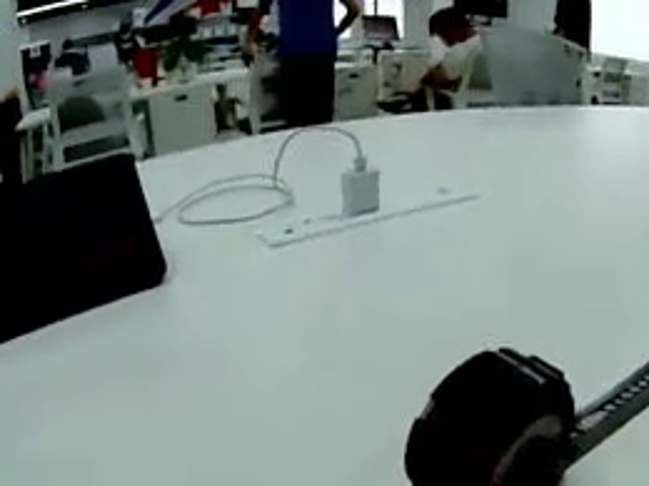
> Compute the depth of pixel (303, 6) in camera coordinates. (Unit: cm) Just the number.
301.0
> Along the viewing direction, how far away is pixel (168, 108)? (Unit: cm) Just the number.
313.8
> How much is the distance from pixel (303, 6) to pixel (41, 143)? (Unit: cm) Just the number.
188.8
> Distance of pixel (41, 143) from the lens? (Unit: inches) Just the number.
124.8
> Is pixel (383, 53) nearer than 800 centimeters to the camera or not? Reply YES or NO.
YES
